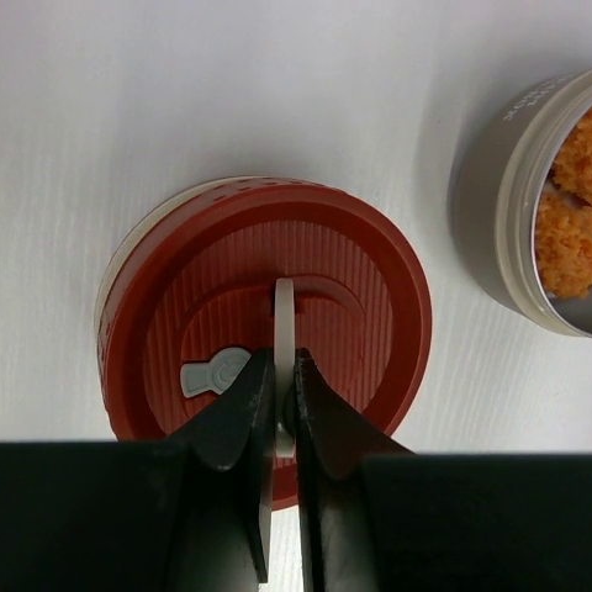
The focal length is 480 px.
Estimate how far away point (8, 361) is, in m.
0.21
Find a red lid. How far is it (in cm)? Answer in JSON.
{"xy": [189, 284], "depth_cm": 14.6}
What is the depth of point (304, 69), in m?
0.20
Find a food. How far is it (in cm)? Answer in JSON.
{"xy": [572, 262], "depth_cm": 20.3}
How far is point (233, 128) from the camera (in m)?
0.20
